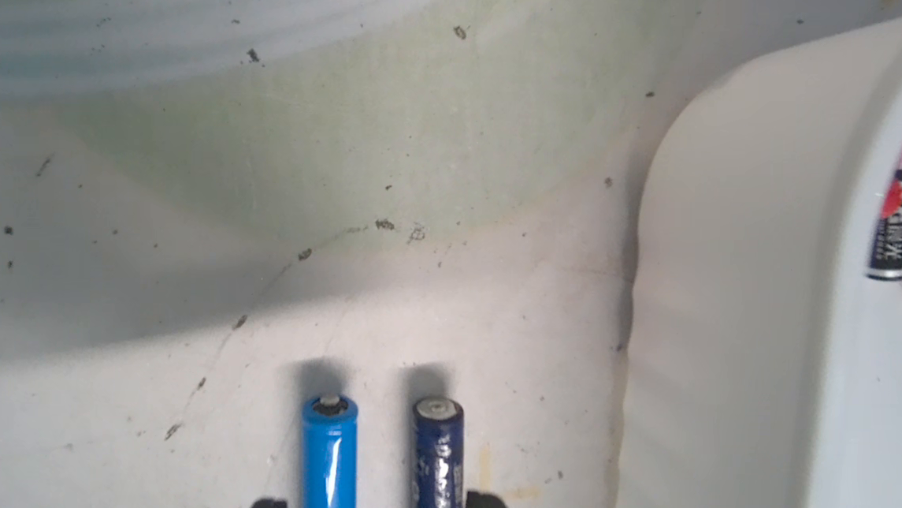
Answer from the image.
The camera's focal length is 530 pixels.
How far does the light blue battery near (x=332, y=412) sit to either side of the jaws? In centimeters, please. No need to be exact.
left 1 cm

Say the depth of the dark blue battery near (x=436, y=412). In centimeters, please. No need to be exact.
13 cm

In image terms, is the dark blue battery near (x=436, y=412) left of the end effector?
no

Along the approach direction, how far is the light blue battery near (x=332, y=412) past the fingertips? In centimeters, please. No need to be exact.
3 cm

